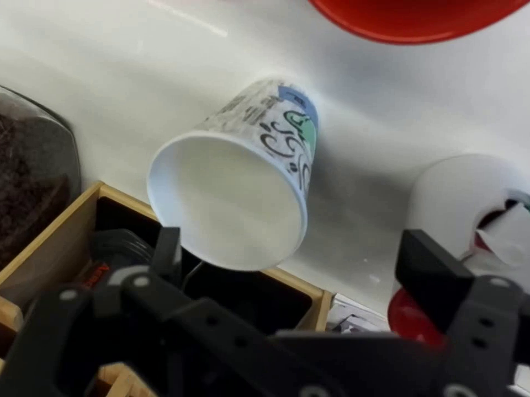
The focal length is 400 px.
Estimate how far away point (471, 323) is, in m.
0.091
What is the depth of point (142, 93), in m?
0.333
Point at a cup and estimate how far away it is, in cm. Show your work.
Location: (229, 175)
Edge pixels: (206, 119), (296, 249)
Span in pixels = sqrt((296 - 206)^2 + (249 - 119)^2) = 158 px
Physical span: about 8.1 cm
Distance = focal length * physical span / span in pixels = 400 * 8.1 / 158 = 20.5 cm
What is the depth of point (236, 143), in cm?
18.7
